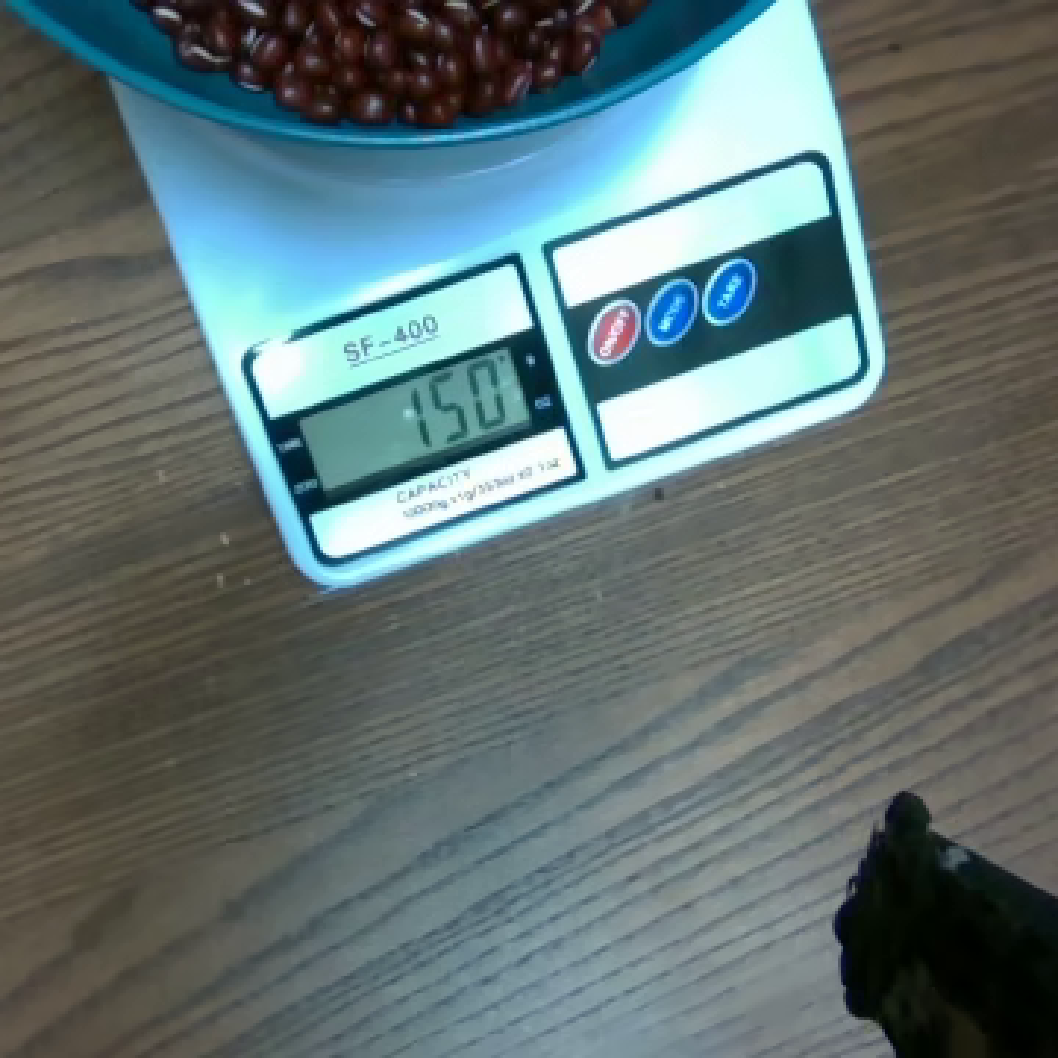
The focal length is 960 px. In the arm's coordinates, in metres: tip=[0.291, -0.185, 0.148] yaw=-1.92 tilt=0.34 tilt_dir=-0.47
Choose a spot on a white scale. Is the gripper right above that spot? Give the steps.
White scale: pixel (530, 318)
Spot straight below the gripper: (391, 588)
Gap right in the image ~ 0.031 m
Gap up in the image ~ 0.068 m
Image right, in the arm's axes = (cos(yaw), sin(yaw)) = (cos(-1.92), sin(-1.92)) = (-0.342, -0.940)
Image up, in the arm's axes = (-sin(yaw), cos(yaw)) = (0.940, -0.342)
Move = gap right * image right + gap up * image up = 0.031 * (-0.342, -0.940) + 0.068 * (0.940, -0.342) = (0.053, -0.052) m
Goal = tip + move = (0.291, -0.185) + (0.053, -0.052) = (0.344, -0.237) m
Distance to move = sqrt(0.053**2 + (-0.052)**2) = 0.074 m
Lined up (within 0.02 m)? 0.074 >= 0.02, so no
